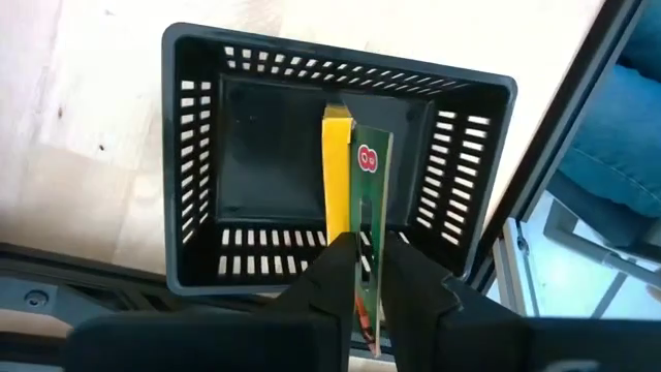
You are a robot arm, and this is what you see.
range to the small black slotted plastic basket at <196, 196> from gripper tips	0.094 metres
